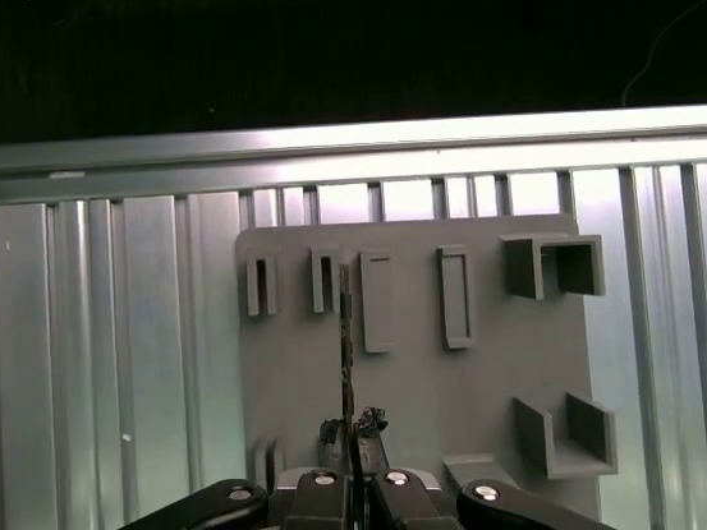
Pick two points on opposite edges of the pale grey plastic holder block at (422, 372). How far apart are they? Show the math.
True size: about 20.7 cm
Edge pixels: (243, 381), (587, 365)
Size in the image = sqrt((587 - 243)^2 + (381 - 365)^2) = 344 px
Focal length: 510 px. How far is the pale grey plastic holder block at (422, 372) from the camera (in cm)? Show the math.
Distance from the camera = focal length * true size / size in the image = 510 * 20.7 / 344 = 30.7 cm
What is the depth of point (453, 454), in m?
0.299
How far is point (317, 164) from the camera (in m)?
0.313
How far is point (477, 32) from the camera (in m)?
1.140
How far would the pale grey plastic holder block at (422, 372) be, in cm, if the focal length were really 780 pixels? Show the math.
Distance from the camera = focal length * true size / size in the image = 780 * 20.7 / 344 = 46.9 cm
